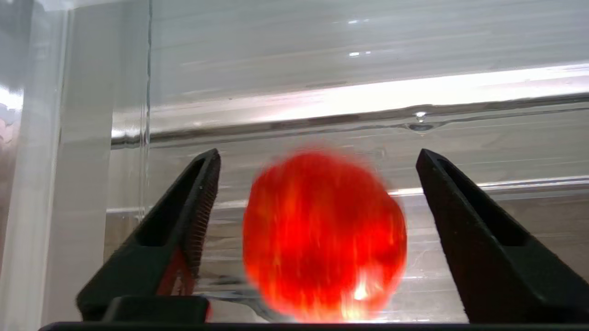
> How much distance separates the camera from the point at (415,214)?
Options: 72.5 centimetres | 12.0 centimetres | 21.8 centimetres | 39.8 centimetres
21.8 centimetres
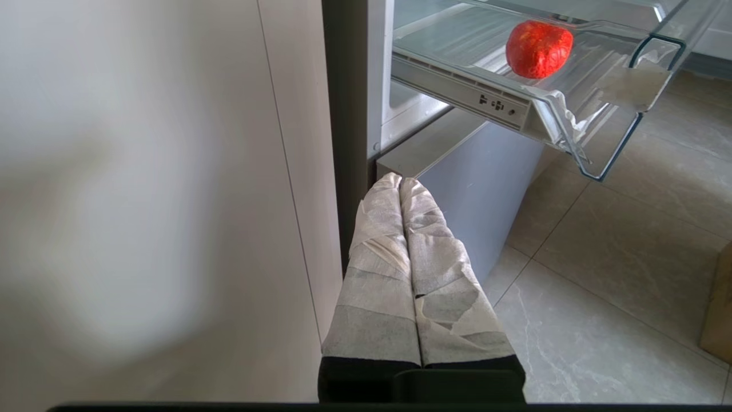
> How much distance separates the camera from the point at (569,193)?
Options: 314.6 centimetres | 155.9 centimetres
155.9 centimetres
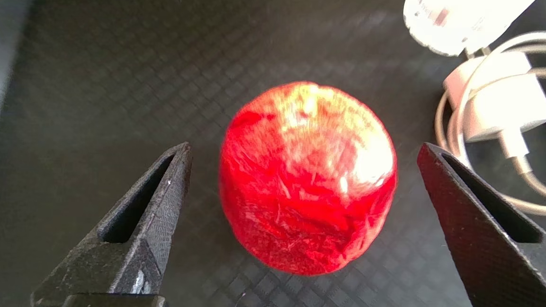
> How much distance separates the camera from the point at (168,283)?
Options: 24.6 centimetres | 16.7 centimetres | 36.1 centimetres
16.7 centimetres
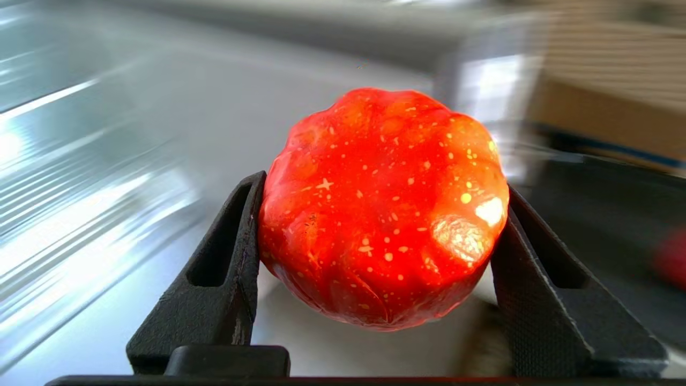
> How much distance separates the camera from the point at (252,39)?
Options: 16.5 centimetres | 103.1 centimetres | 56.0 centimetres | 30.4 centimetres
30.4 centimetres
